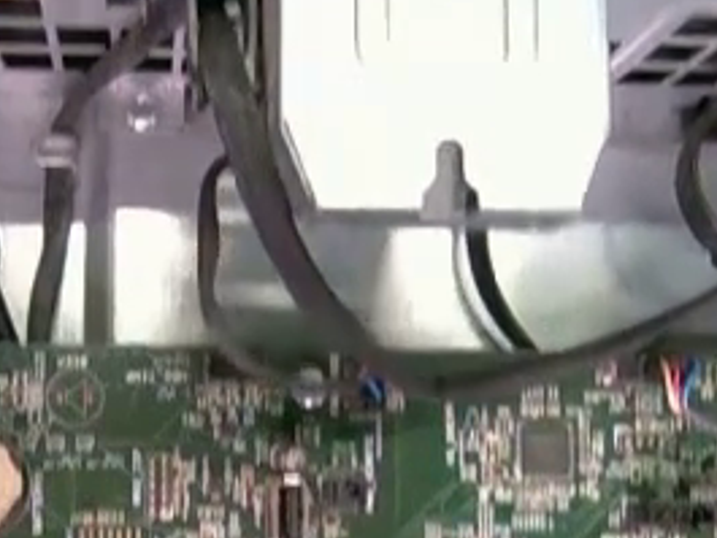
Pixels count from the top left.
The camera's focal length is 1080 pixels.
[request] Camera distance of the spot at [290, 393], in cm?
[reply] I'd estimate 23.2 cm.
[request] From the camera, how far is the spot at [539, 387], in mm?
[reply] It's 243 mm away.
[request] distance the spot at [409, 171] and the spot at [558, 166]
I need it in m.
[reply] 0.022 m or so.
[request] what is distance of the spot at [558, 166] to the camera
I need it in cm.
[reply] Close to 16.4 cm.
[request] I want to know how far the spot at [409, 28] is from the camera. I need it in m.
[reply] 0.164 m or so.
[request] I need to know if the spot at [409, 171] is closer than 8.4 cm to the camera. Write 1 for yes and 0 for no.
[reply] 0
